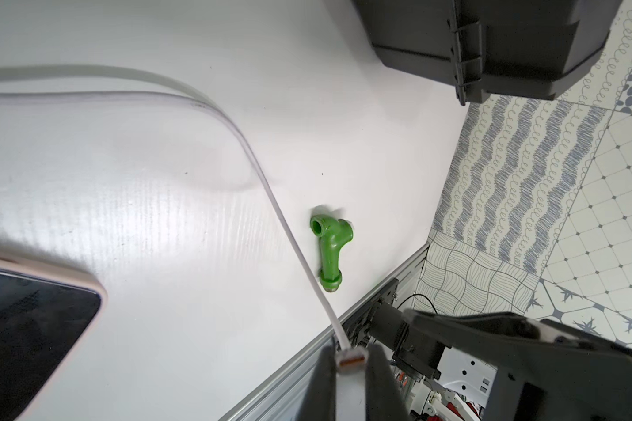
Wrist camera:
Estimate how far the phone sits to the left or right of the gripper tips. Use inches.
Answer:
It's 5.7 inches to the left.
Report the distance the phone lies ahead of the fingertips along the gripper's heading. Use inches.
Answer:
Looks like 1.2 inches.
